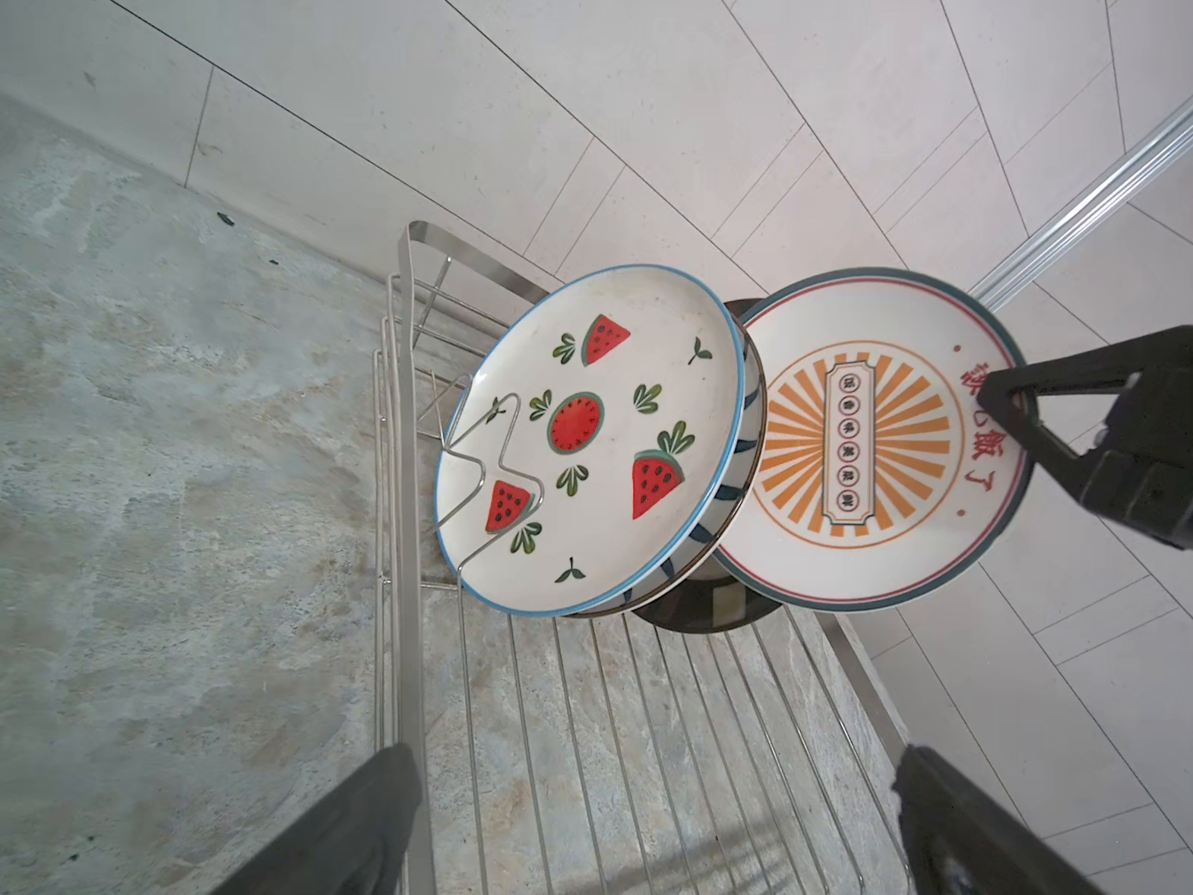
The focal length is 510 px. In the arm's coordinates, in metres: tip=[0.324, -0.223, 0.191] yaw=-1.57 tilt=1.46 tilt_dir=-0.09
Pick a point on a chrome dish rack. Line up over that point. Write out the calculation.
Chrome dish rack: pixel (581, 746)
Going straight down, the gripper lands: below the picture
Gap right in the picture ≈ 0.096 m
Gap up in the picture ≈ 0.118 m
Picture right, in the arm's axes = (cos(yaw), sin(yaw)) = (cos(-1.57), sin(-1.57)) = (0.001, -1.000)
Picture up, in the arm's axes = (-sin(yaw), cos(yaw)) = (1.000, 0.001)
Move = gap right × picture right + gap up × picture up = 0.096 × (0.001, -1.000) + 0.118 × (1.000, 0.001) = (0.118, -0.096) m
Goal = tip + move = (0.324, -0.223) + (0.118, -0.096) = (0.442, -0.319) m
Distance to move = √(0.118² + (-0.096)²) = 0.152 m
Lined up before the move (within 0.02 m)? 0.152 ≥ 0.02, so no
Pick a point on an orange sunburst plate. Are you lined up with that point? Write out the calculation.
Orange sunburst plate: pixel (856, 447)
Going straight down, the gripper lands: below the picture
Gap right in the picture ≈ 0.116 m
Gap up in the picture ≈ 0.185 m
Picture right, in the arm's axes = (cos(yaw), sin(yaw)) = (cos(-1.57), sin(-1.57)) = (0.001, -1.000)
Picture up, in the arm's axes = (-sin(yaw), cos(yaw)) = (1.000, 0.001)
Move = gap right × picture right + gap up × picture up = 0.116 × (0.001, -1.000) + 0.185 × (1.000, 0.001) = (0.185, -0.116) m
Goal = tip + move = (0.324, -0.223) + (0.185, -0.116) = (0.509, -0.339) m
Distance to move = √(0.185² + (-0.116)²) = 0.218 m
Lined up (within 0.02 m)? 0.218 ≥ 0.02, so no
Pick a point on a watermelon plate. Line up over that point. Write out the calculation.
Watermelon plate: pixel (589, 440)
Going straight down, the gripper lands: below the picture
Gap right in the picture ≈ 0.008 m
Gap up in the picture ≈ 0.206 m
Picture right, in the arm's axes = (cos(yaw), sin(yaw)) = (cos(-1.57), sin(-1.57)) = (0.001, -1.000)
Picture up, in the arm's axes = (-sin(yaw), cos(yaw)) = (1.000, 0.001)
Move = gap right × picture right + gap up × picture up = 0.008 × (0.001, -1.000) + 0.206 × (1.000, 0.001) = (0.206, -0.008) m
Goal = tip + move = (0.324, -0.223) + (0.206, -0.008) = (0.530, -0.231) m
Distance to move = √(0.206² + (-0.008)²) = 0.206 m
Lined up before the move (within 0.02 m)? 0.206 ≥ 0.02, so no
